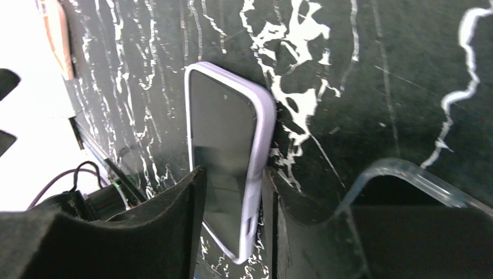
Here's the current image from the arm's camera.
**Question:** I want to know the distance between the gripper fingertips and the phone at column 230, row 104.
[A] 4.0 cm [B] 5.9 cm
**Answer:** [A]

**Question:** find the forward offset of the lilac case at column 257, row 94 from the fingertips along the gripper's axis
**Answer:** 2.1 cm

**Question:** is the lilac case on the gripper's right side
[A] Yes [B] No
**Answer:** [A]

